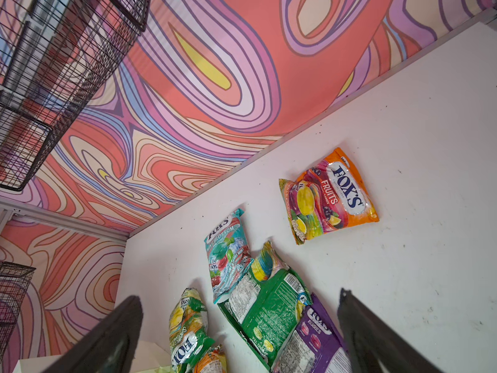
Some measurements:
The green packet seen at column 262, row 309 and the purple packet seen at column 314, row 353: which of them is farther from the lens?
the green packet
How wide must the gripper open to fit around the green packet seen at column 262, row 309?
4.8 in
